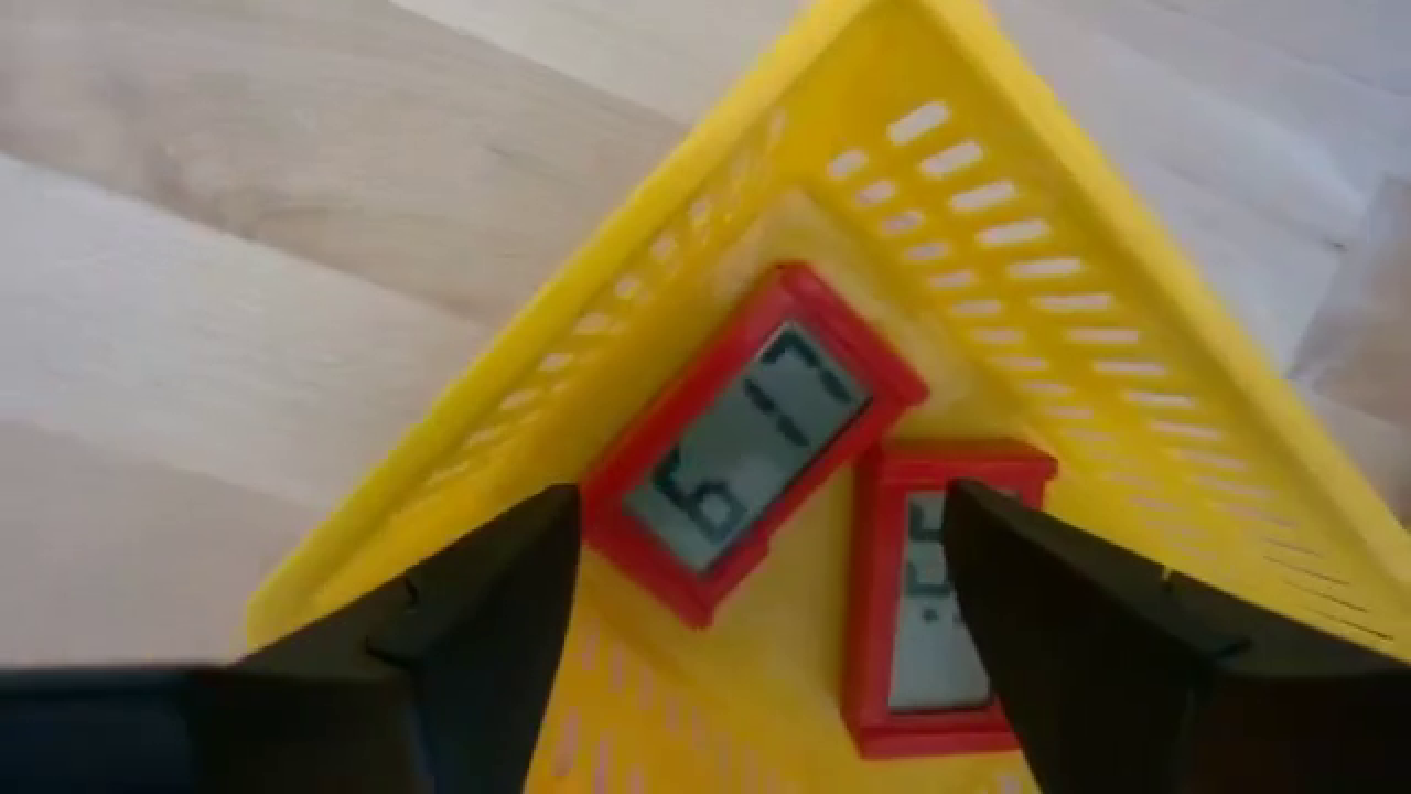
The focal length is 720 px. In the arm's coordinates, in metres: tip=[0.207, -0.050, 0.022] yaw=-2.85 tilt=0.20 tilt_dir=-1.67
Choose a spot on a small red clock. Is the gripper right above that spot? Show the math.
Small red clock: at (796, 387)
Spot straight below the gripper: (752, 476)
Gap right in the image ≈ 0.008 m
Gap up in the image ≈ 0.016 m
Image right, in the arm's axes = (cos(yaw), sin(yaw)) = (cos(-2.85), sin(-2.85)) = (-0.958, -0.287)
Image up, in the arm's axes = (-sin(yaw), cos(yaw)) = (0.287, -0.958)
Move = gap right × image right + gap up × image up = 0.008 × (-0.958, -0.287) + 0.016 × (0.287, -0.958) = (-0.003, -0.018) m
Target = tip + move = (0.207, -0.050) + (-0.003, -0.018) = (0.204, -0.068) m
Length of the move = √((-0.003)² + (-0.018)²) = 0.018 m
Lined up (within 0.02 m)? 0.018 < 0.02, so yes
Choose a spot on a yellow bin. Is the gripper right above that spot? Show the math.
Yellow bin: at (894, 129)
Spot straight below the gripper: (752, 476)
Gap right in the image ≈ 0.017 m
Gap up in the image ≈ 0.057 m
Image right, in the arm's axes = (cos(yaw), sin(yaw)) = (cos(-2.85), sin(-2.85)) = (-0.958, -0.287)
Image up, in the arm's axes = (-sin(yaw), cos(yaw)) = (0.287, -0.958)
Move = gap right × image right + gap up × image up = 0.017 × (-0.958, -0.287) + 0.057 × (0.287, -0.958) = (0.000, -0.059) m
Target = tip + move = (0.207, -0.050) + (0.000, -0.059) = (0.207, -0.109) m
Length of the move = √(0.000² + (-0.059)²) = 0.059 m
Lined up (within 0.02 m)? 0.059 ≥ 0.02, so no
